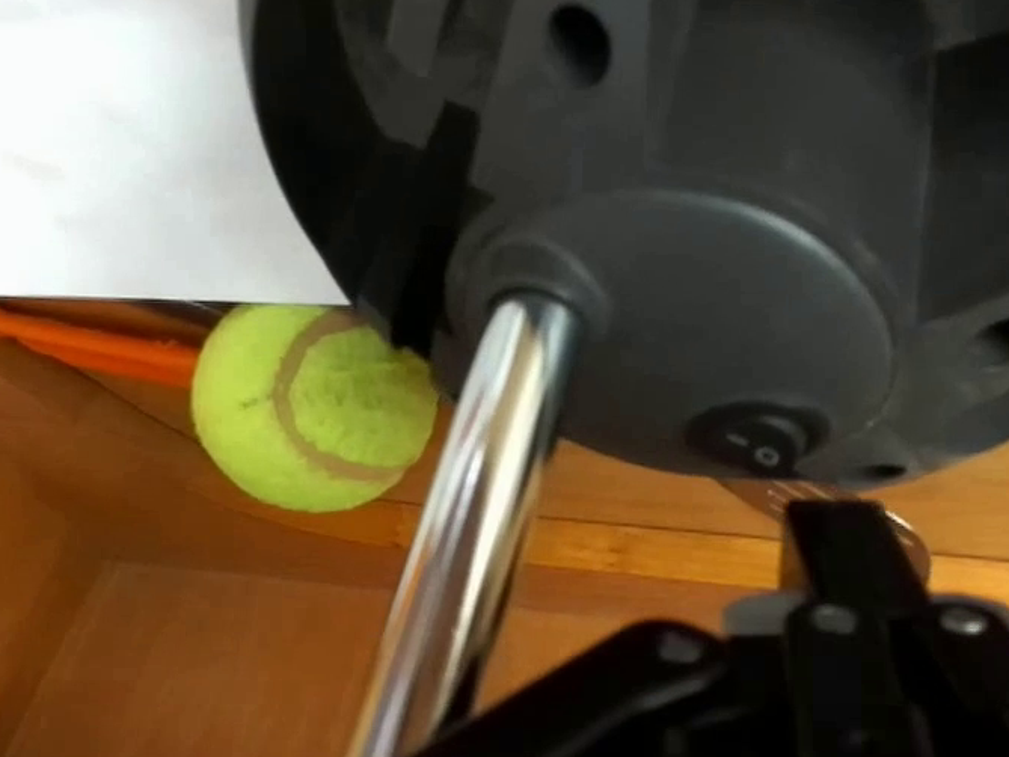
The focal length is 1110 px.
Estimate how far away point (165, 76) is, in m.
0.246
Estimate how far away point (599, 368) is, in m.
0.158
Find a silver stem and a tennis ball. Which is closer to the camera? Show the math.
Silver stem: pixel (448, 603), depth: about 12.8 cm
Tennis ball: pixel (314, 400), depth: about 27.3 cm
Compare the depths: 12.8 < 27.3
Closer to the camera: silver stem
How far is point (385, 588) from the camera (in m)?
0.440
